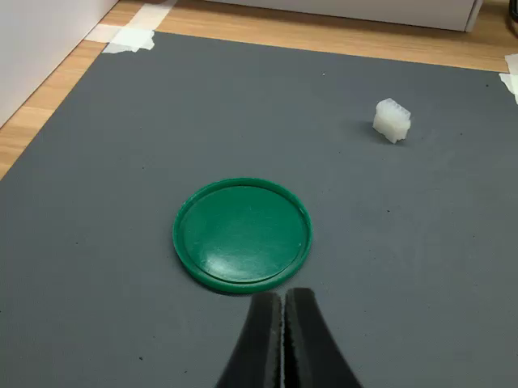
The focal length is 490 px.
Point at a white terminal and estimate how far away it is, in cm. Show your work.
Pixel: (392, 117)
Edge pixels: (376, 109), (407, 132)
Size in pixels = √((407 − 376)² + (132 − 109)²) = 39 px
Real size ≈ 3.0 cm
Depth = focal length × real size ÷ size in pixels = 490 × 3.0 ÷ 39 = 37.7 cm
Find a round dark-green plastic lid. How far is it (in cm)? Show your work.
Pixel: (241, 232)
Edge pixels: (172, 235), (311, 235)
Size in pixels = 311 − 172 = 139 px
Real size ≈ 8.6 cm
Depth = focal length × real size ÷ size in pixels = 490 × 8.6 ÷ 139 = 30.3 cm
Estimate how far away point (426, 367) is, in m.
0.256
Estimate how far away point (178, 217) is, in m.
0.313
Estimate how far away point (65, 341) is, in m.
0.266
